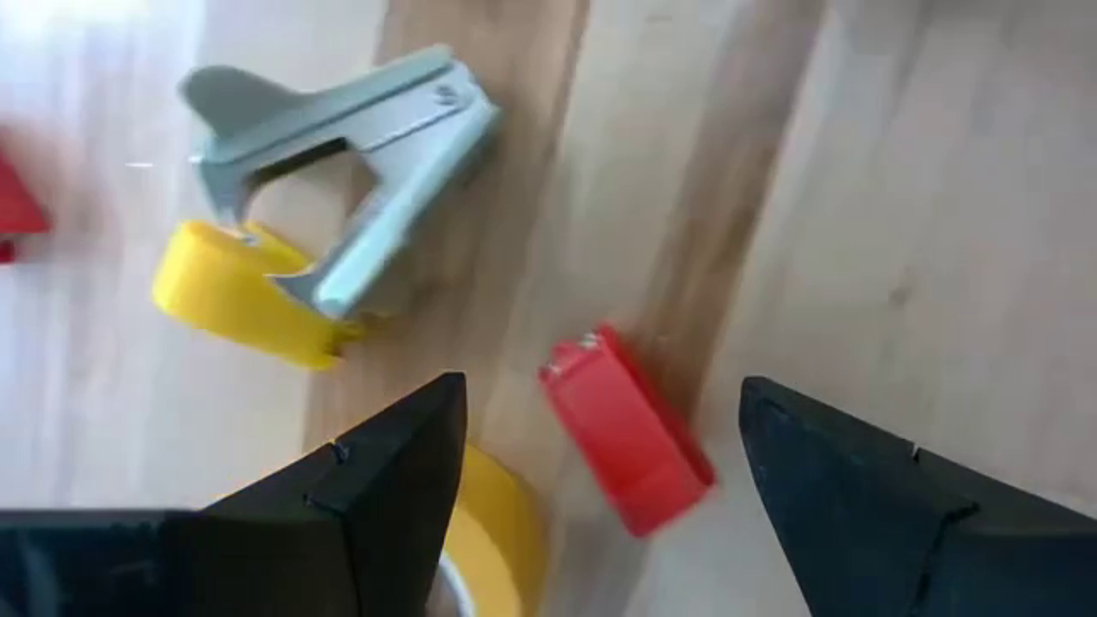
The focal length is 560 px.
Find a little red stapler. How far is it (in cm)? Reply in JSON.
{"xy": [626, 434], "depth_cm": 10.0}
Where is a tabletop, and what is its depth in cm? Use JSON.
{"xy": [928, 204], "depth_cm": 10.4}
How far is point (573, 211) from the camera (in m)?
0.117
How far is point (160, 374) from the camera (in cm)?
14.1
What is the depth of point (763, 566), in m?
0.118
